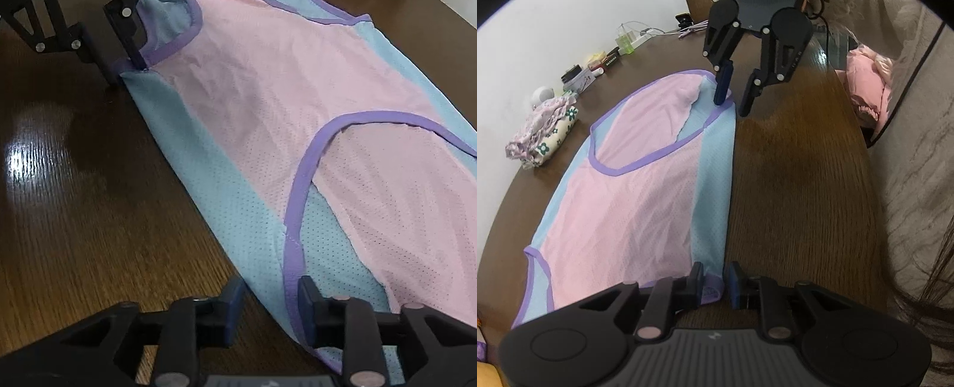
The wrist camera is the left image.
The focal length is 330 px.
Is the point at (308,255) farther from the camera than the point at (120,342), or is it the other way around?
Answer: the point at (308,255)
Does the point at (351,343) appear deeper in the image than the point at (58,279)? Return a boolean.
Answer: false
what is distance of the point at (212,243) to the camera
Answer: 175 mm
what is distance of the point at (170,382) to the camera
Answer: 55 mm
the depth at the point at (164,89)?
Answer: 223 mm
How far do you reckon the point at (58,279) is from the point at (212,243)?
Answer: 88 mm
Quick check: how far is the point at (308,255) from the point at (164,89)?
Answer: 149 mm
